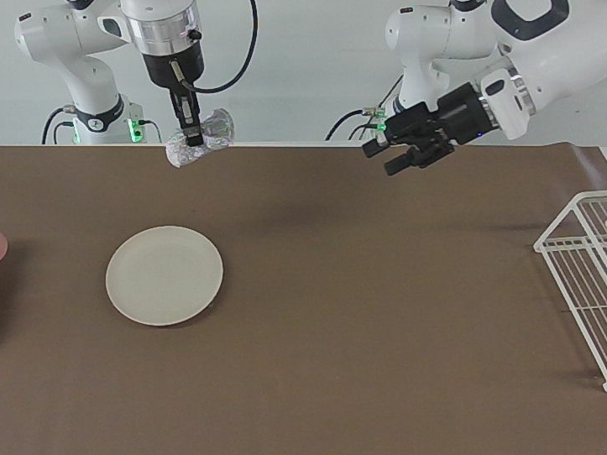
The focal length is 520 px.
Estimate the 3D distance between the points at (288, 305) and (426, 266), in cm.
30.0
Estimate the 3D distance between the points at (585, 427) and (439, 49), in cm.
80.7
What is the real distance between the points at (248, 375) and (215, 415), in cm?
9.0
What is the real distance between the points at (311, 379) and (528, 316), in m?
0.443
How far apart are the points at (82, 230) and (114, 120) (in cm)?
35.6
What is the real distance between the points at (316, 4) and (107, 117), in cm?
78.7
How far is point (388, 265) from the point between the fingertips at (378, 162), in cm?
33.4
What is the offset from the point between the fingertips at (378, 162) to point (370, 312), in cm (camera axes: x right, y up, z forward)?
3.5, -25.4, 21.6
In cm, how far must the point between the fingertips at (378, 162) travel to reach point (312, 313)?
34.2
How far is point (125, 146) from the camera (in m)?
1.369
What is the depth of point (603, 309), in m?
0.987
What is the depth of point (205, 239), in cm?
105.5
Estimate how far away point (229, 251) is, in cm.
106.4
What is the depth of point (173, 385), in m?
0.899
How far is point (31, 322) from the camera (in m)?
0.964
